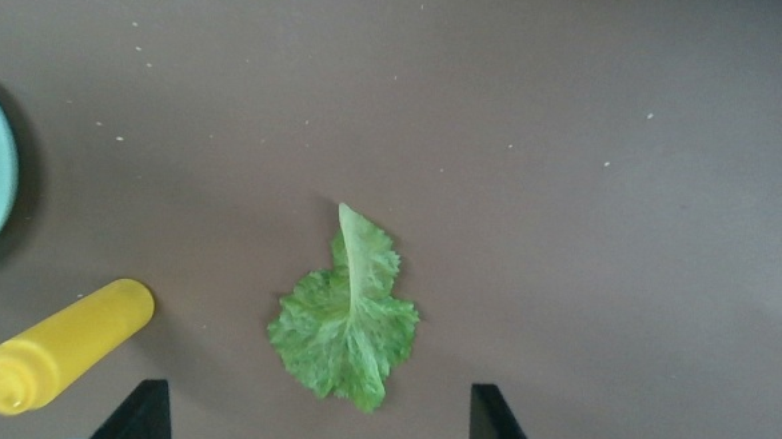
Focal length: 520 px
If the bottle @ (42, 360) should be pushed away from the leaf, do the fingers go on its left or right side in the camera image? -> Right
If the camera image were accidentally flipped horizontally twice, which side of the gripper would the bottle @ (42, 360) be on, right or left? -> Left
